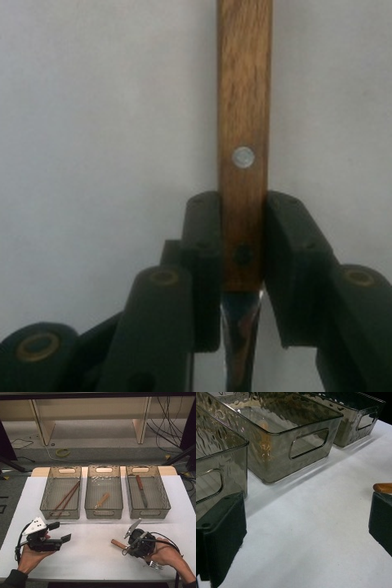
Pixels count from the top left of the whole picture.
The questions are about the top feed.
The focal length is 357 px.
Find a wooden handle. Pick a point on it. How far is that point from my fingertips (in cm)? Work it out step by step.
Where the fingertips would meet: pixel (238, 216), depth ≈ 11.2 cm
Wooden handle: pixel (244, 105), depth ≈ 8.2 cm
Forward = object depth - fingertip depth = 8.2 - 11.2 = -3.0 cm
Right of the fingertips ≈ -0.1 cm
Down from the fingertips ≈ -2.8 cm
Total distance = √(forward² + right² + down²) = √((-3.0)² + (-0.1)² + (-2.8)²) = 4.1 cm
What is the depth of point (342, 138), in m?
0.120
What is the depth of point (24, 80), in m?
0.125
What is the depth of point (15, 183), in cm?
12.5
